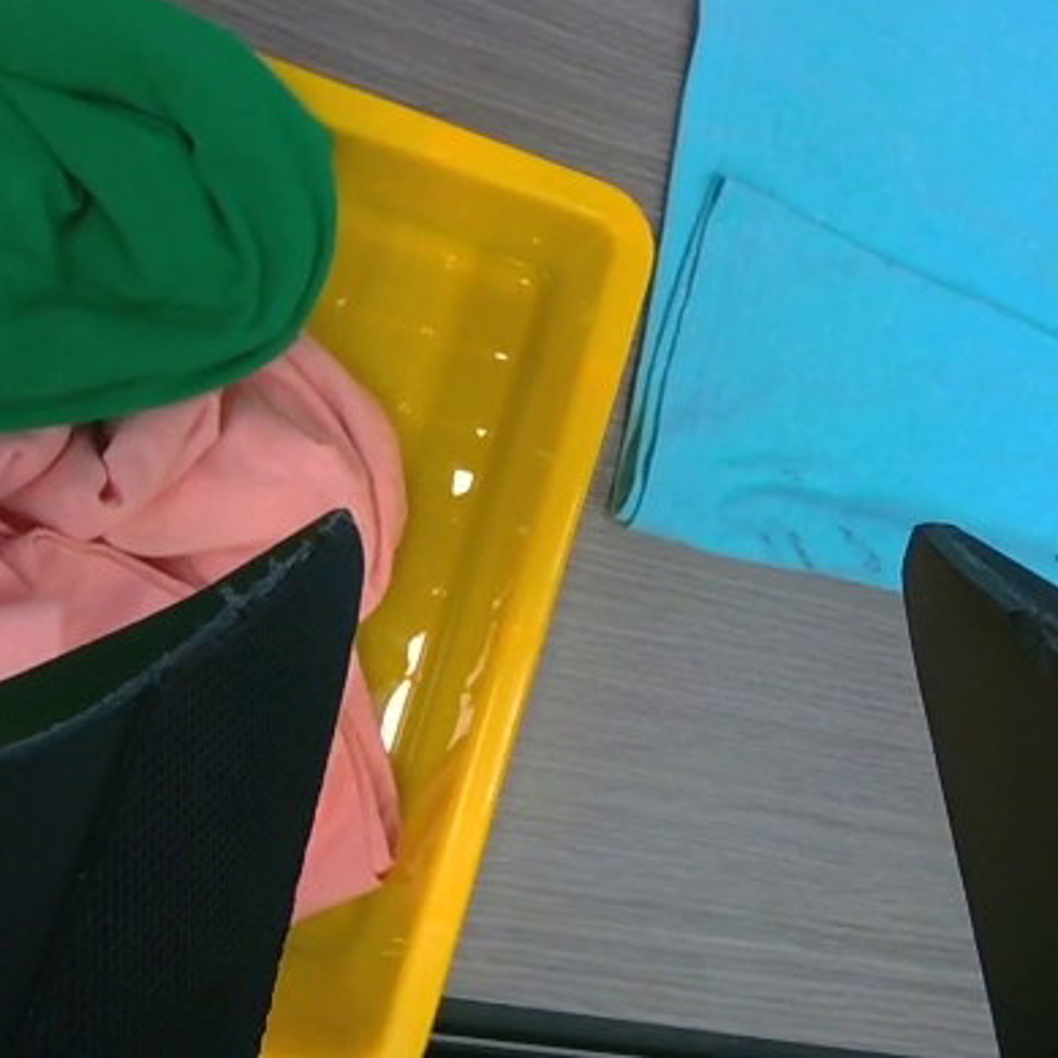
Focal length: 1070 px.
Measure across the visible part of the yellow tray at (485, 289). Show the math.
Real span ≈ 20.5 cm
Edge pixels: (455, 939), (464, 131)
Apparent span = √((464 - 455)² + (939 - 131)²) = 808 px
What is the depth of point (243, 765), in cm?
10.1
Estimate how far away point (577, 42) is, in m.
0.355
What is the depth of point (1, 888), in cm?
6.4
